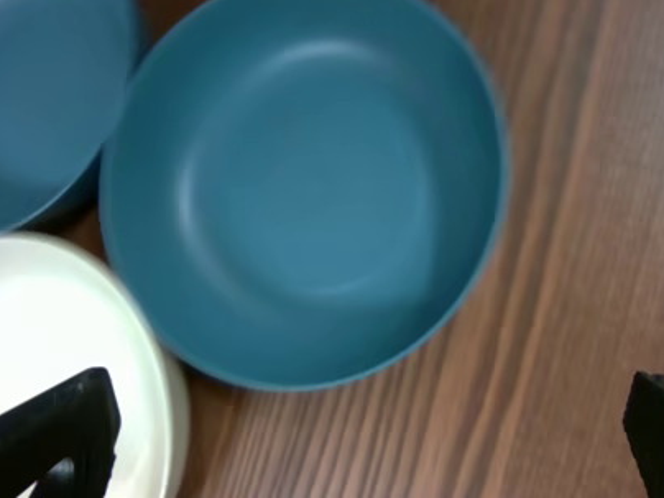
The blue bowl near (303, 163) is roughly 199 mm across.
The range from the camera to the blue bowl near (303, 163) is 295 mm.
